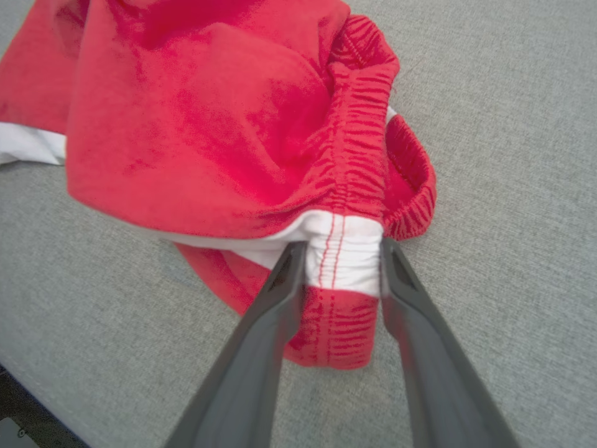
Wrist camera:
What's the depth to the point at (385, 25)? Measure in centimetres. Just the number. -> 20.2
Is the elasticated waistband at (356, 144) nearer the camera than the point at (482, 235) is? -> Yes
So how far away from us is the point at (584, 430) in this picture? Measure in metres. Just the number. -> 0.103
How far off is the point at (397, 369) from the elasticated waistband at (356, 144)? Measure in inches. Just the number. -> 3.6
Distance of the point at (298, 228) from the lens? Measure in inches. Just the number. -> 3.9
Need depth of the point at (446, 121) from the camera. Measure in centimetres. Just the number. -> 16.3
